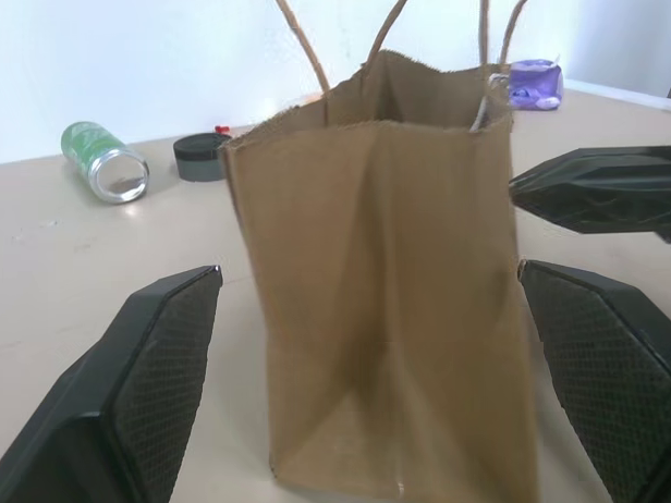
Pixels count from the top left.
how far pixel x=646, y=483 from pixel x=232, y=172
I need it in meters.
0.114m.

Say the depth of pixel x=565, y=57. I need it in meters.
0.875m.

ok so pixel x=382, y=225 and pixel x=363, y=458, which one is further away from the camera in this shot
Pixel x=363, y=458.

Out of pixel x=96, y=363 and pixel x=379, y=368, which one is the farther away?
Pixel x=379, y=368.

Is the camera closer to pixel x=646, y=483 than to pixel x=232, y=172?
Yes.

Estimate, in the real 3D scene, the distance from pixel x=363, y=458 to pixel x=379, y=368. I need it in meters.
0.039m.

